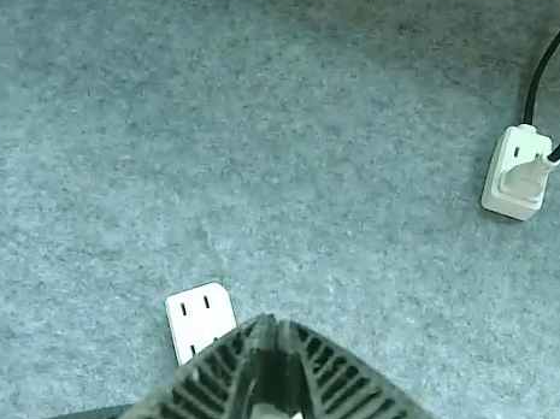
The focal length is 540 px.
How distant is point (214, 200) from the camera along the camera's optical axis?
282mm

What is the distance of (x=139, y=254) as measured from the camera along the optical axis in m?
0.274

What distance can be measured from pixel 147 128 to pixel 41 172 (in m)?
0.056

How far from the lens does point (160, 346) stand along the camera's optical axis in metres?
0.261

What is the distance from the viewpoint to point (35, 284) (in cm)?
27.0

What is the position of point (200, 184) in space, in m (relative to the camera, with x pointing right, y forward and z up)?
(-0.041, 0.284, 0.013)

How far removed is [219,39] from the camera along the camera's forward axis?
12.16 inches

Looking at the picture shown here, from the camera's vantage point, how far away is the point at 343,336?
262 millimetres

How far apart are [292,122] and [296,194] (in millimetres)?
41

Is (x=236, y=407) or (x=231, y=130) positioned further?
(x=231, y=130)

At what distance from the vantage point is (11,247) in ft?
0.901

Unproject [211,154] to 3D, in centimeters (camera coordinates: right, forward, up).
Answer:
(-3.6, 28.9, 2.9)

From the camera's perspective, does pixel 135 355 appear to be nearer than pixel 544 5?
Yes

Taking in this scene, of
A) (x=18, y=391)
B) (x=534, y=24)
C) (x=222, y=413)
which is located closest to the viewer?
(x=222, y=413)

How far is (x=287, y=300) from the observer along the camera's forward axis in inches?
10.51

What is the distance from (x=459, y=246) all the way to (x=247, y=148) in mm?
122

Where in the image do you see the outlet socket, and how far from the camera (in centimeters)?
(201, 319), 24.7 centimeters

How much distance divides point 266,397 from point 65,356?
0.175m
